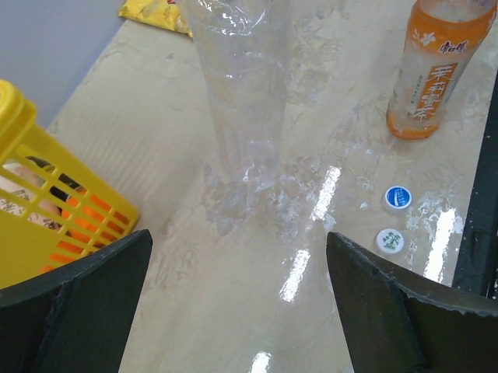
How far forward is the yellow basket at (92,217), measured from the fingertips along where the gripper points? (in cm)
Approximately 13.3 cm.
My fingers vs the yellow basket at (92,217): how far apart, left to right? (in cm)
Left: 18.2 cm.
Is the bottle at (447,31) rightward of where the gripper currently is? True or false?
True.
